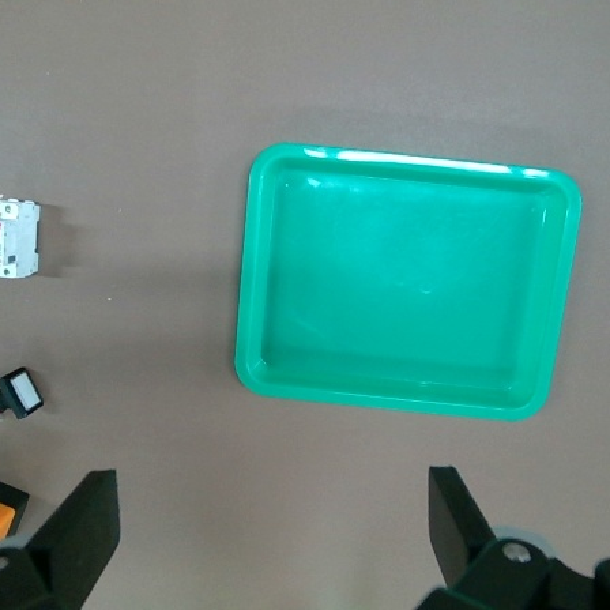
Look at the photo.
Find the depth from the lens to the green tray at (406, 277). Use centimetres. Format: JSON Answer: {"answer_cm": 56.2}
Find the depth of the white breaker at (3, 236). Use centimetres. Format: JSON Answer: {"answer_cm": 50.4}
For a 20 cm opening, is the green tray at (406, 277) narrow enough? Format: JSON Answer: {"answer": false}
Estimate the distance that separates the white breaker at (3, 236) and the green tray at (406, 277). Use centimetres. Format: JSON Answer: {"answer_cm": 40.4}
